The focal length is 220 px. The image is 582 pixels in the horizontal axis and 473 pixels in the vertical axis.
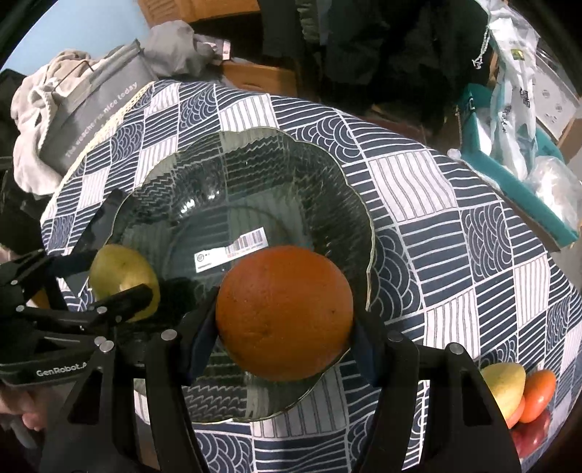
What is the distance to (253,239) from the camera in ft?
0.66

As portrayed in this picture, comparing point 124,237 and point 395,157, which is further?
point 124,237

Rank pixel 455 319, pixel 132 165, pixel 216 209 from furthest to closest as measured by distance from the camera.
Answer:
pixel 132 165 > pixel 216 209 > pixel 455 319

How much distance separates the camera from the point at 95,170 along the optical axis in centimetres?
29.3

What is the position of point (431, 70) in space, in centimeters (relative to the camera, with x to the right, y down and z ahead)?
(29.4, -32.3, 27.3)

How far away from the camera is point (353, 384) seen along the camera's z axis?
0.12 meters

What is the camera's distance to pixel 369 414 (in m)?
0.12

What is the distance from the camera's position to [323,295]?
85mm

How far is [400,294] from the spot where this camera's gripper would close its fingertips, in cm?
8.7

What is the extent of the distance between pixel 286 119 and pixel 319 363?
24.6 centimetres

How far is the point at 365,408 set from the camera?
11.8 cm

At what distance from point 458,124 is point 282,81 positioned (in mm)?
521

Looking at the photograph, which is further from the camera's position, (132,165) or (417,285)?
(132,165)

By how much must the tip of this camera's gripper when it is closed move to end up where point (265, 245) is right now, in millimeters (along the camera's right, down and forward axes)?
(-15, -28, 68)

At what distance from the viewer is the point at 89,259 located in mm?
149

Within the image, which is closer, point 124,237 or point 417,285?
point 417,285

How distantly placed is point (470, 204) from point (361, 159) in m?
0.12

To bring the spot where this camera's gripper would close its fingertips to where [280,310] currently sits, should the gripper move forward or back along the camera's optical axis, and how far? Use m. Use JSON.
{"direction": "back", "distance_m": 0.048}

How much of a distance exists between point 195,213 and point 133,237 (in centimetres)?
8.8

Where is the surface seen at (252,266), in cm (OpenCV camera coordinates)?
(-1.2, 1.3, 9.4)

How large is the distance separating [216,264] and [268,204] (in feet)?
0.25

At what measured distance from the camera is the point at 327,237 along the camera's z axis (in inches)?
7.08

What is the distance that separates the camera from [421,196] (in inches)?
6.74

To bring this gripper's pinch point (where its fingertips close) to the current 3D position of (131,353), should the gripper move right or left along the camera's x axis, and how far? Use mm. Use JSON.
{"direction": "left", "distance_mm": 58}

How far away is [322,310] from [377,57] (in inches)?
17.35

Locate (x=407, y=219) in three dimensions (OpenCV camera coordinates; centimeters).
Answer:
(10.6, -1.3, 16.7)

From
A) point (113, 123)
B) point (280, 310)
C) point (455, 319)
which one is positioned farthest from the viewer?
point (113, 123)
